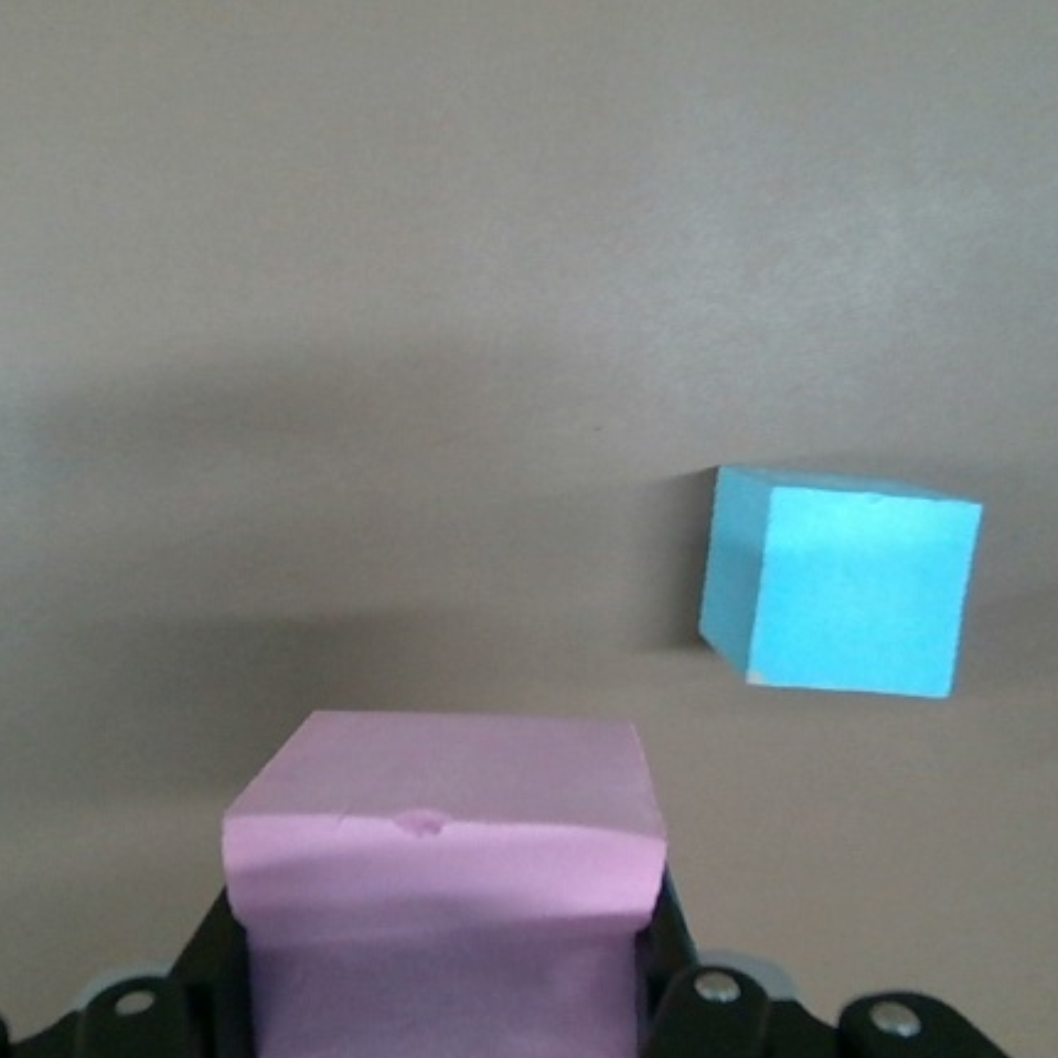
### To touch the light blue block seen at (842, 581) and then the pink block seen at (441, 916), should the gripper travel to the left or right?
Left

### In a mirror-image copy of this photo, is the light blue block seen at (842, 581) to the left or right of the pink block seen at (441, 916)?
Left

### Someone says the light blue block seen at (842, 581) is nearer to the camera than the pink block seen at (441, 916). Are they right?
No

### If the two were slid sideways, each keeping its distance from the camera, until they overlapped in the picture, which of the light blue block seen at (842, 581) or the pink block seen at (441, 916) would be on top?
The pink block

